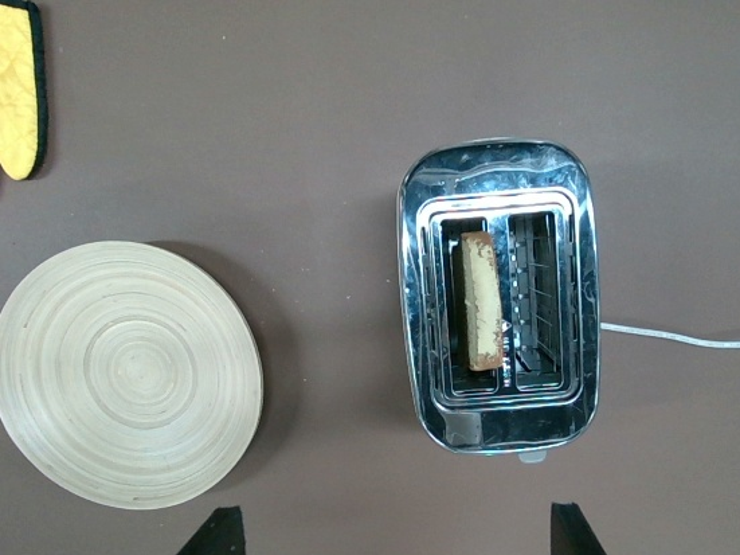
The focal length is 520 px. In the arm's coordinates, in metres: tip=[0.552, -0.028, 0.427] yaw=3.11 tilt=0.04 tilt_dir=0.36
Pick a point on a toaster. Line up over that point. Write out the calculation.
Toaster: at (422, 324)
Going straight down, the gripper lands at: (428, 357)
Error right in the image ~ -0.004 m
Error up in the image ~ 0.027 m
Image right, in the arm's axes = (cos(yaw), sin(yaw)) = (cos(3.11), sin(3.11)) = (-1.000, 0.032)
Image up, in the arm's axes = (-sin(yaw), cos(yaw)) = (-0.032, -1.000)
Move = error right * image right + error up * image up = -0.004 * (-1.000, 0.032) + 0.027 * (-0.032, -1.000) = (0.003, -0.027) m
Target = tip + move = (0.552, -0.028) + (0.003, -0.027) = (0.555, -0.055) m
Length of the move = sqrt(0.003**2 + (-0.027)**2) = 0.027 m
Lined up already (within 0.02 m)? 0.027 >= 0.02, so no
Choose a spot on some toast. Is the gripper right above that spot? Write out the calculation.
Toast: at (481, 301)
Going straight down, the gripper lands at: (428, 357)
Error right in the image ~ 0.041 m
Error up in the image ~ 0.047 m
Image right, in the arm's axes = (cos(yaw), sin(yaw)) = (cos(3.11), sin(3.11)) = (-1.000, 0.032)
Image up, in the arm's axes = (-sin(yaw), cos(yaw)) = (-0.032, -1.000)
Move = error right * image right + error up * image up = 0.041 * (-1.000, 0.032) + 0.047 * (-0.032, -1.000) = (-0.043, -0.046) m
Target = tip + move = (0.552, -0.028) + (-0.043, -0.046) = (0.509, -0.074) m
Length of the move = sqrt((-0.043)**2 + (-0.046)**2) = 0.063 m
Lined up (within 0.02 m)? 0.063 >= 0.02, so no
